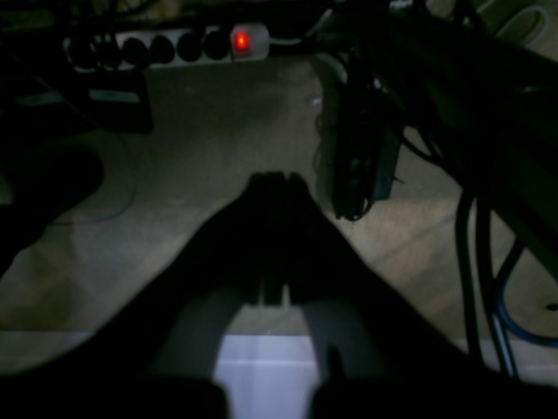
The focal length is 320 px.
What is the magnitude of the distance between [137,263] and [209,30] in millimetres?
648

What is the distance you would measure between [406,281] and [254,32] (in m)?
0.80

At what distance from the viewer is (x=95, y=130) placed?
658 millimetres

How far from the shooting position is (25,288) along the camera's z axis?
36.55 inches

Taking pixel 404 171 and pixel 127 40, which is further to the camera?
pixel 404 171

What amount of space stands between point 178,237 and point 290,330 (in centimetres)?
49.0

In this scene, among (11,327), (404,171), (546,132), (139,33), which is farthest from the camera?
(11,327)

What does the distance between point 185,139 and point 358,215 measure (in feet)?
1.36

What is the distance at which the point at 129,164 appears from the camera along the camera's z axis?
70.2cm

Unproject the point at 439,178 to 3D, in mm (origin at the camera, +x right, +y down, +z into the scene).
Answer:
(381, -74, 766)

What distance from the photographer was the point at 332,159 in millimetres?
699

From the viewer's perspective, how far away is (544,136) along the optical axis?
15.6 cm

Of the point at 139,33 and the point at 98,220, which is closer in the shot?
the point at 139,33

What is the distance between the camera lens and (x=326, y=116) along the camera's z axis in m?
0.65

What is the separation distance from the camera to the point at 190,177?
2.364ft

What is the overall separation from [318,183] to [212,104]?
28.6cm

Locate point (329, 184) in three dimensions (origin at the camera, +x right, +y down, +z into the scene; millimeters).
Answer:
(116, -58, 732)

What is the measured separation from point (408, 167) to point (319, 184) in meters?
0.21

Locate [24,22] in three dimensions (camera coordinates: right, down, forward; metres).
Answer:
(-0.421, -0.309, 0.504)

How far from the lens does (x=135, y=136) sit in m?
0.67

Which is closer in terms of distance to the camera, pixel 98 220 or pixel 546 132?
pixel 546 132

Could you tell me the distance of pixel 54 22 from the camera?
0.51 meters

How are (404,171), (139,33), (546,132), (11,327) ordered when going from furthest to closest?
1. (11,327)
2. (404,171)
3. (139,33)
4. (546,132)
